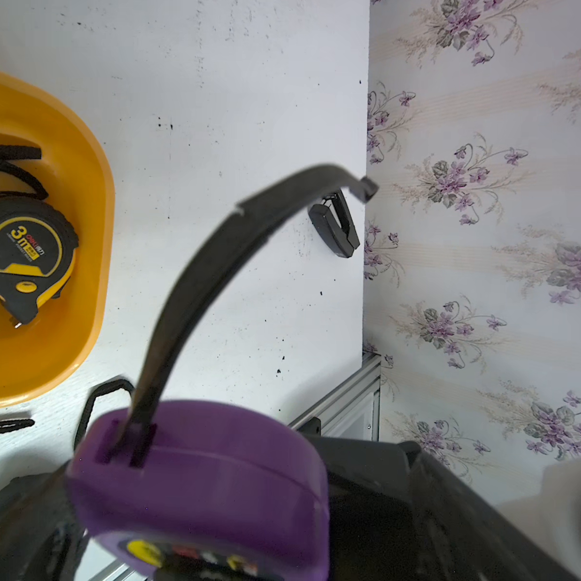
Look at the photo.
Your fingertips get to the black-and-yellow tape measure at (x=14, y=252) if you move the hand 5.7in to the left, 0.6in up and 4.9in forward.
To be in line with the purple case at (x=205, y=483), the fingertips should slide 0.4in to the left.
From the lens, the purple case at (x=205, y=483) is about 3.1in away.
